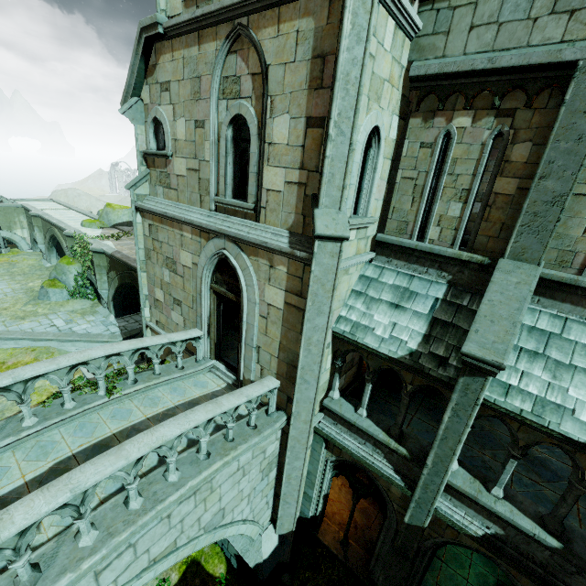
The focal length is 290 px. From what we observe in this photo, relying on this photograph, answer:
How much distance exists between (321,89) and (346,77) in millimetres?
546

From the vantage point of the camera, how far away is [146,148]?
9312 millimetres

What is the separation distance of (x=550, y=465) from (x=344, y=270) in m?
8.25

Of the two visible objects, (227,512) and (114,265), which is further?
(114,265)

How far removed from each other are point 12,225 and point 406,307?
4015cm

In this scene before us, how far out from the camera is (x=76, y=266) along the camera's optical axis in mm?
22078

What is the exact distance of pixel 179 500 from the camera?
5.24 metres

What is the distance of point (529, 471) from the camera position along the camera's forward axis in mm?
8086

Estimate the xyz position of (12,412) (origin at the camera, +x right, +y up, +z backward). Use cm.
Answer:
(-1354, -576, -1413)

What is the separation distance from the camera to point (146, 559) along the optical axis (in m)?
5.19

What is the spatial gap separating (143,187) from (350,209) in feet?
23.9

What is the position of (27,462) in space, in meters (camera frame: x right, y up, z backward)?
(-5.02, -3.21, -5.54)

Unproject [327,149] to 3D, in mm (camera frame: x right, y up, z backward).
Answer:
(615, 2568, -5250)

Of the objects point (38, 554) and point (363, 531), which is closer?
point (38, 554)

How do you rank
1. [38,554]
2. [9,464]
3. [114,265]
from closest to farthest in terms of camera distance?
[38,554]
[9,464]
[114,265]

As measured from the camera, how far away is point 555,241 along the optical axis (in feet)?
18.5

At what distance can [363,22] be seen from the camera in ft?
15.2

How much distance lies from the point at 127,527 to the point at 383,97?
8.92m

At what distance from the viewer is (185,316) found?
977 cm

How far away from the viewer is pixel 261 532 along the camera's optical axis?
8.77m

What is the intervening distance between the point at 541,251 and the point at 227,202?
6834mm

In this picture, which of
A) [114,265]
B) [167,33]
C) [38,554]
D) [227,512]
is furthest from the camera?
[114,265]

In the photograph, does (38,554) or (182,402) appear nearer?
(38,554)
